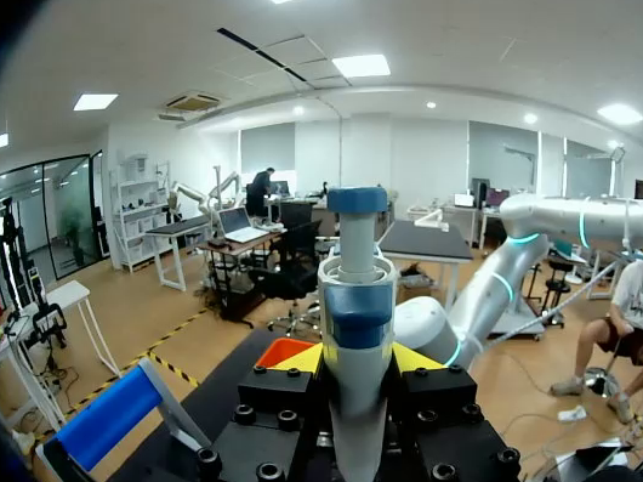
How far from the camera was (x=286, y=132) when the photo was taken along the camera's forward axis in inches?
217.61

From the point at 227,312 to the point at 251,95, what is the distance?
3266 millimetres

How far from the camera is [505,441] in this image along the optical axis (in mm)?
795

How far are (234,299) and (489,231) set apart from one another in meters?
4.254

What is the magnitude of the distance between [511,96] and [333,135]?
11.823 feet

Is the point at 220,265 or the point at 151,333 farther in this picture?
the point at 220,265

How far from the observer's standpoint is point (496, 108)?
9.985ft

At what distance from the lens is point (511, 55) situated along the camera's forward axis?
58.92 inches

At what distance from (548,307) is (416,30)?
10.213 feet

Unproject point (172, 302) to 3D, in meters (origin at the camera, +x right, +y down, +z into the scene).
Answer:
(-1.756, 0.693, 2.591)

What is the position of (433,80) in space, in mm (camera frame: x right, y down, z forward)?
(1423, -2185, 2734)

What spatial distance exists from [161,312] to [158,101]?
3028mm

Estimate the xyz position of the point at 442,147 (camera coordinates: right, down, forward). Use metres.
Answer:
(2.318, -1.872, 4.431)

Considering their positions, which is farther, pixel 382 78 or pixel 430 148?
pixel 430 148

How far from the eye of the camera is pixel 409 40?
1800mm

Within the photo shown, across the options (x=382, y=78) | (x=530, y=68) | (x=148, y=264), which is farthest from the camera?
(x=148, y=264)

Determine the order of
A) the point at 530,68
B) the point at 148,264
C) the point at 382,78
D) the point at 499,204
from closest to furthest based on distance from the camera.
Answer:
the point at 530,68, the point at 382,78, the point at 148,264, the point at 499,204

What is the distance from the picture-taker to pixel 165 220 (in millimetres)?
4348

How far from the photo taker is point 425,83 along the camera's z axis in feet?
9.411

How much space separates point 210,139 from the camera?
5.416 metres

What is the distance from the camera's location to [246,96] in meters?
3.591

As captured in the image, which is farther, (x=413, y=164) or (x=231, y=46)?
(x=413, y=164)

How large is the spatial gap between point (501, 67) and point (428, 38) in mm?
992
